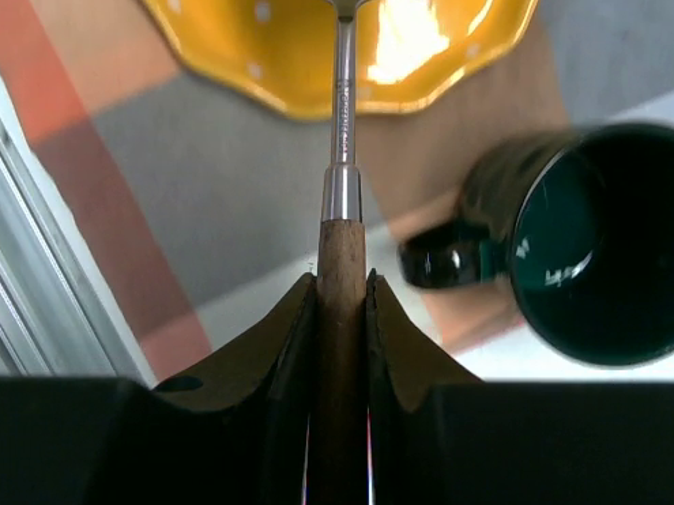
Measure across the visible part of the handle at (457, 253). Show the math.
Actual size ≈ 3.7 cm
Endpoints: (401, 265), (495, 246)
Apparent size = √((495 - 401)² + (265 - 246)²) = 96 px
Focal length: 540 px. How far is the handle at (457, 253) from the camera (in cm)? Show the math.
Depth = focal length · actual size / apparent size = 540 · 3.7 / 96 = 20.8 cm
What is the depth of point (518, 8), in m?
0.230
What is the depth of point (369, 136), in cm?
25.0
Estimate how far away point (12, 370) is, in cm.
25.6
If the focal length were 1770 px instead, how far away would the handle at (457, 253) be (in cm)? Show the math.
Depth = focal length · actual size / apparent size = 1770 · 3.7 / 96 = 68.2 cm
